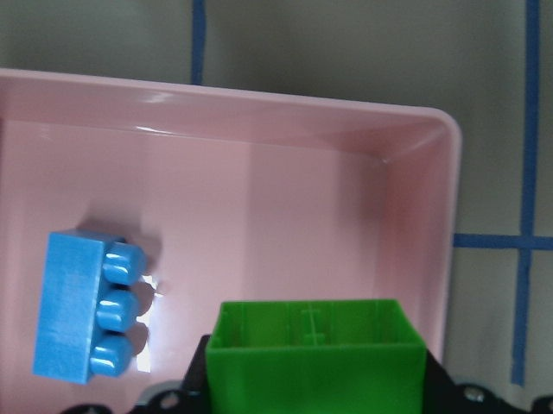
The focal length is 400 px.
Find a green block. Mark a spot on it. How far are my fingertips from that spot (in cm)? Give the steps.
Where the fingertips would meet: at (308, 354), depth: about 16.0 cm
Green block: at (316, 358), depth: about 11.9 cm
Forward = object depth - fingertip depth = 11.9 - 16.0 = -4.1 cm
Right of the fingertips: about 0.0 cm
Down from the fingertips: about -1.4 cm
Total distance = sqrt(forward^2 + right^2 + down^2) = sqrt((-4.1)^2 + 0.0^2 + (-1.4)^2) = 4.3 cm
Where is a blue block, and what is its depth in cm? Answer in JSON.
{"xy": [91, 319], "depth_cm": 26.5}
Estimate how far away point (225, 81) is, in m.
0.296
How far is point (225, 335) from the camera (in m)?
0.141
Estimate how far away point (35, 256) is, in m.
0.299
